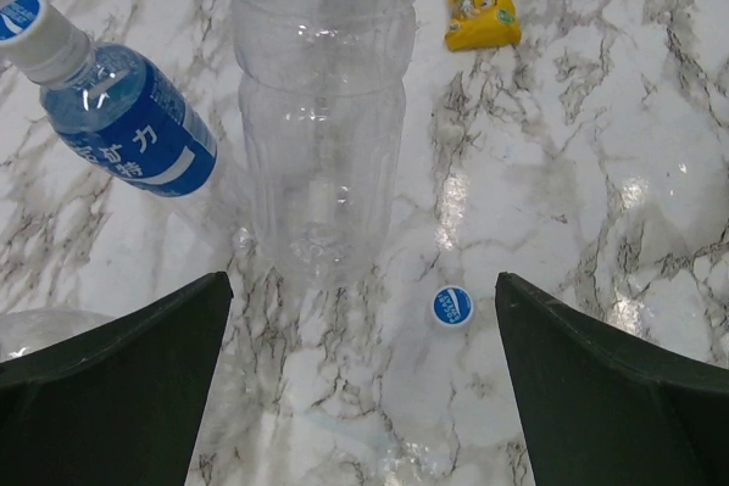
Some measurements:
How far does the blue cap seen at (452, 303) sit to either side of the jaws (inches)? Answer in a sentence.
In the left-right direction, the blue cap seen at (452, 303) is displaced from the claw by 2.1 inches to the right.

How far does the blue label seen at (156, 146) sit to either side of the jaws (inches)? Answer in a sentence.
In the left-right direction, the blue label seen at (156, 146) is displaced from the claw by 4.4 inches to the left.

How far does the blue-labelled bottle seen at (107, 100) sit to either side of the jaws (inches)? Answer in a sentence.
In the left-right direction, the blue-labelled bottle seen at (107, 100) is displaced from the claw by 4.9 inches to the left.

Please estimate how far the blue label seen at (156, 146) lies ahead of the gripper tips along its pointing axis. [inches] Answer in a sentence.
The fingertips would draw even with the blue label seen at (156, 146) after a forward move of 4.3 inches.

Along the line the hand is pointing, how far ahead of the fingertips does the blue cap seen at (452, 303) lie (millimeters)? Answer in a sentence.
For the fingertips to be even with the blue cap seen at (452, 303), the arm must advance 81 millimeters.

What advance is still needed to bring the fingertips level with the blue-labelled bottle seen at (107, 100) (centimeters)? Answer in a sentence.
The approach-axis offset between the TCP and the blue-labelled bottle seen at (107, 100) is 10.9 centimeters.

